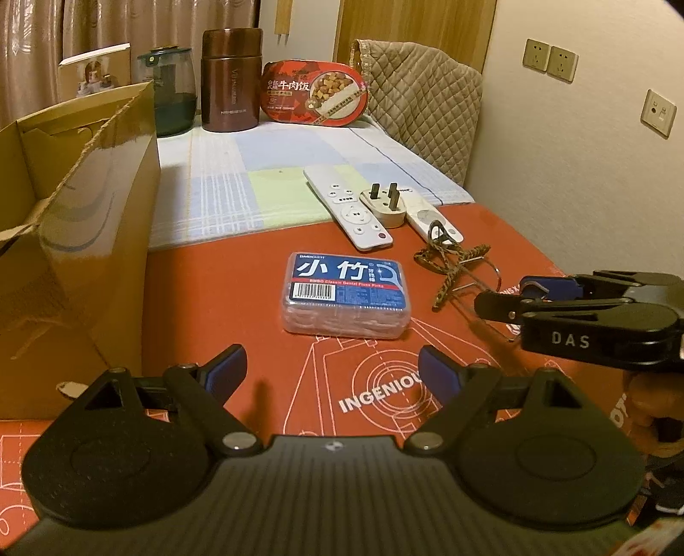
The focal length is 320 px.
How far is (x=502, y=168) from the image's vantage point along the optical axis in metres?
0.84

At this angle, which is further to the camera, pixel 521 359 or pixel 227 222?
pixel 227 222

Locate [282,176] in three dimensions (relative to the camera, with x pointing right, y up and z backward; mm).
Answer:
(-65, 120, -390)

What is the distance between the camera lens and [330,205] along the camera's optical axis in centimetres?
32.0

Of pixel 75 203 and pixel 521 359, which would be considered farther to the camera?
pixel 521 359

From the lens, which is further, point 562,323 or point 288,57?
point 288,57

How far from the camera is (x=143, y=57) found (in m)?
0.38

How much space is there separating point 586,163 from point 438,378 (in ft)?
2.70

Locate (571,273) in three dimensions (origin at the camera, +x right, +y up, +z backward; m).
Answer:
(0.652, -0.005, -0.699)

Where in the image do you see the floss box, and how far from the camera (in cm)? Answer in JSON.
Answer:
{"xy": [345, 295], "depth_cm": 20.4}

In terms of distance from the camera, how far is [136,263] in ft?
0.68

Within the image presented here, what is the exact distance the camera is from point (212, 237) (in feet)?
0.93

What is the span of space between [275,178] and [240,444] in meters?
0.36

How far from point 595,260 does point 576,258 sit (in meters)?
0.06

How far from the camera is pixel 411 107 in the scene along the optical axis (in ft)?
2.27

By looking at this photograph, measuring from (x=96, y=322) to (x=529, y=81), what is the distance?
1014 mm

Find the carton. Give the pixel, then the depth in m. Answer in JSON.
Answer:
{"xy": [81, 240], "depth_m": 0.108}

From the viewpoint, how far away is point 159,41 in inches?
36.59

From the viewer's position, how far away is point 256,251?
0.28 meters
